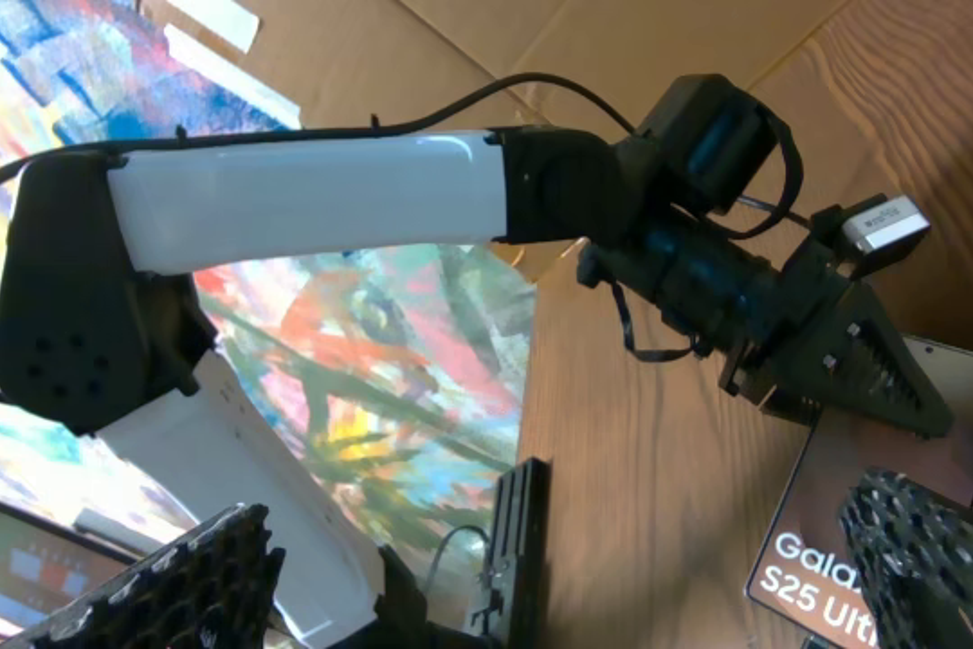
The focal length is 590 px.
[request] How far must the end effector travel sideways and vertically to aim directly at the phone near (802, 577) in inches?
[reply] 5.1 inches right; 6.2 inches down.
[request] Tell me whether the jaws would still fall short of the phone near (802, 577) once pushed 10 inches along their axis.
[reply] No.
